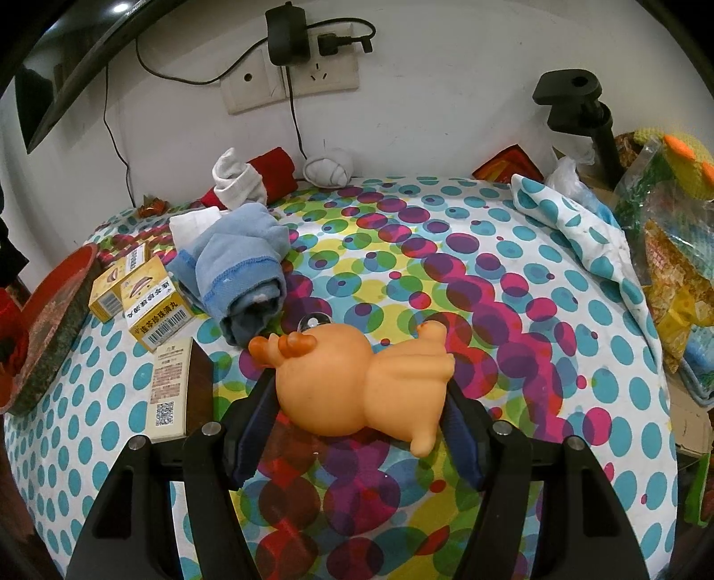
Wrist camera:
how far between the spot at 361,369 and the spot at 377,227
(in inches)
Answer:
7
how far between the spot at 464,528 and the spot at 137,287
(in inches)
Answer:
12
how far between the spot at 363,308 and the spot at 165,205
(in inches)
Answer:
17
